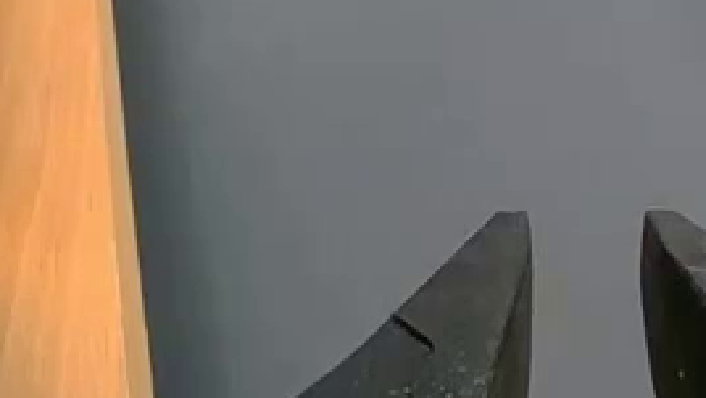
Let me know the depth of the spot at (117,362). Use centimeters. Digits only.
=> 24.9
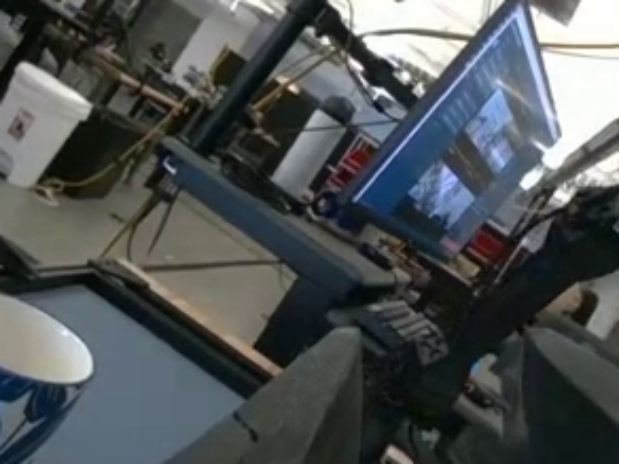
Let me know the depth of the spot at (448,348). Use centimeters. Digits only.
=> 72.6
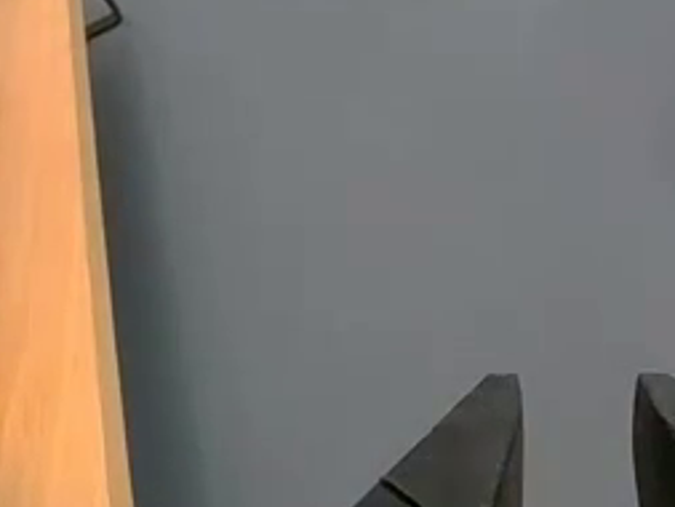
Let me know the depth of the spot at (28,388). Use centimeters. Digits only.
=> 28.4
